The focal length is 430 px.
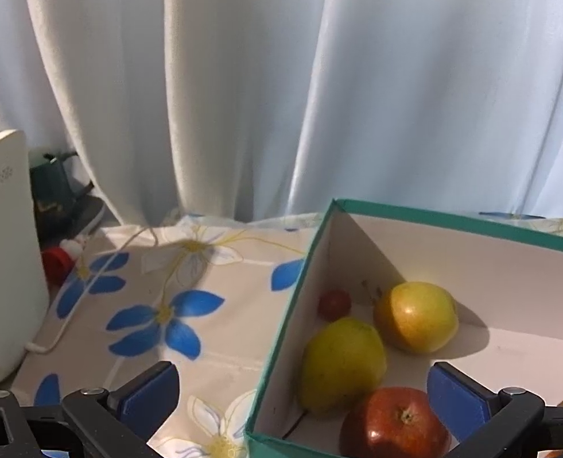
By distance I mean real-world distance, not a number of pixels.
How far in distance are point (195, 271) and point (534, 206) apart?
0.460 meters

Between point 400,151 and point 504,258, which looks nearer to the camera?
point 504,258

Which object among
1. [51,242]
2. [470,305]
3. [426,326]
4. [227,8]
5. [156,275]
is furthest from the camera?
[51,242]

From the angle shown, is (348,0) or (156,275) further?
(156,275)

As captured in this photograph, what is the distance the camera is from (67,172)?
49.0cm

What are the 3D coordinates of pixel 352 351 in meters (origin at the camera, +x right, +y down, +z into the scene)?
(0.047, 0.081, 0.274)

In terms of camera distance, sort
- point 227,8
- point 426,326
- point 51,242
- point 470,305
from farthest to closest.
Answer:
point 51,242
point 227,8
point 470,305
point 426,326

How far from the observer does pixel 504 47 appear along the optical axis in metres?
0.403

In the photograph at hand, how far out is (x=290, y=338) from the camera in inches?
9.26

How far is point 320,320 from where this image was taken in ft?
1.161

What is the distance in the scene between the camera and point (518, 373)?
0.307m

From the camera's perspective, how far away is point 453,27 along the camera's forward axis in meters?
0.391

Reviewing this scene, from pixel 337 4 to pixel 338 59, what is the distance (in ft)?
0.186

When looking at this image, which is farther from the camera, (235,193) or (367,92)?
(235,193)

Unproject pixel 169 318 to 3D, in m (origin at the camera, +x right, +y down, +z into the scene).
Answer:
(-0.100, 0.078, 0.367)

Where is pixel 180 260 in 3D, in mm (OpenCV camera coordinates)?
(-104, 31, 434)

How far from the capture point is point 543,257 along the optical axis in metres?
0.297

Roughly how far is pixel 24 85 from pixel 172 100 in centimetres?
22.3

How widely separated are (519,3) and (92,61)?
45.3 centimetres

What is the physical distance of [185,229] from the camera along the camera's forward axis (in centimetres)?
47.2

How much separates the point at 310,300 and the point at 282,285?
0.108 metres

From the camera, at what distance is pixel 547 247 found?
292 millimetres

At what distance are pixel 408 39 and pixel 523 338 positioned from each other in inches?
12.29
